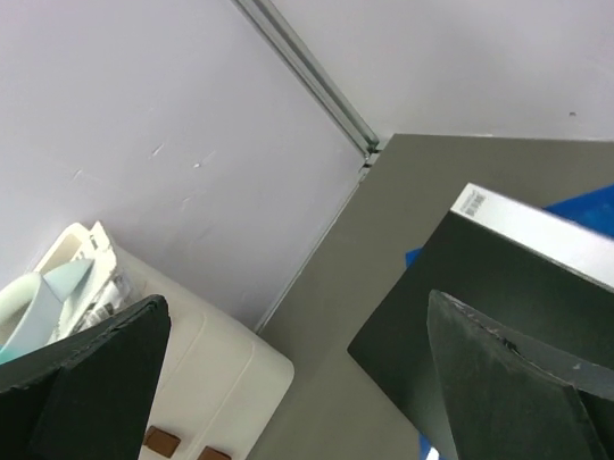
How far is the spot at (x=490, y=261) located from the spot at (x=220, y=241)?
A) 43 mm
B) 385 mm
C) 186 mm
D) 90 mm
B)
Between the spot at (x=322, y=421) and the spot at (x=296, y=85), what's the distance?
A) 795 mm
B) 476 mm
B)
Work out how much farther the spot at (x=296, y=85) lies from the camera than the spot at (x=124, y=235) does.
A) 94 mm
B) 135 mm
A)
